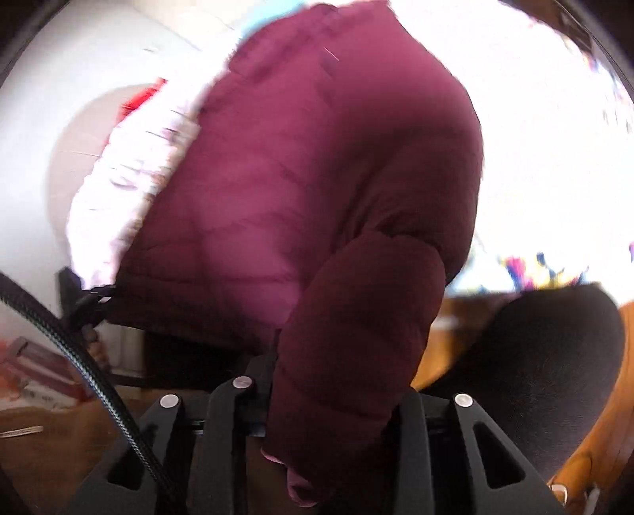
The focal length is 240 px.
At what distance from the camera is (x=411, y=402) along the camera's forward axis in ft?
0.207

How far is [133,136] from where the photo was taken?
62.4 centimetres

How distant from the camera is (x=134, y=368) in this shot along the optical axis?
2.661 feet

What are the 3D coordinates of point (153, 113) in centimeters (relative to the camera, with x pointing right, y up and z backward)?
(-62.0, 62.7, -64.3)

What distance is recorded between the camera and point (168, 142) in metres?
0.704

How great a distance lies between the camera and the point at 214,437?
49mm

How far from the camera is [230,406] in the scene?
62mm

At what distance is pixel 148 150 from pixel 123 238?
1.148 feet

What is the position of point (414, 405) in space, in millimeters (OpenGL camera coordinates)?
(31, -40, -62)

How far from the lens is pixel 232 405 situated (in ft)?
0.203

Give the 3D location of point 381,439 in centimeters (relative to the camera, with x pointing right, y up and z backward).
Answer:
(2.0, -4.9, -5.8)

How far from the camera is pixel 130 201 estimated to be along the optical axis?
657 millimetres

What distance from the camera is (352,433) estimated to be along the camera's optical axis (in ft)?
0.189
